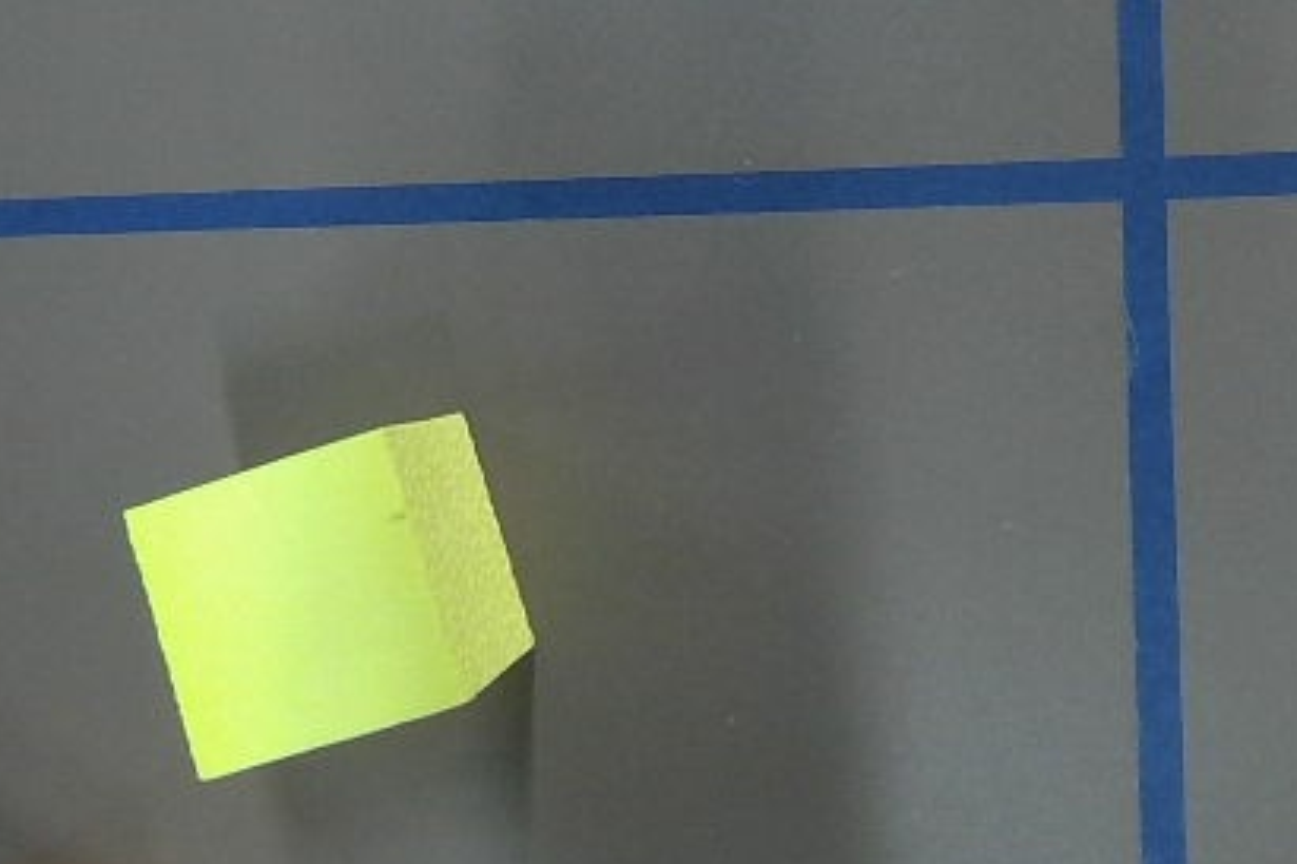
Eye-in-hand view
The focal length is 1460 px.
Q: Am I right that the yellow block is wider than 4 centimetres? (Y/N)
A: Y.
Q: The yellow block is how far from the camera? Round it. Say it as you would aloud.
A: Thirty centimetres.
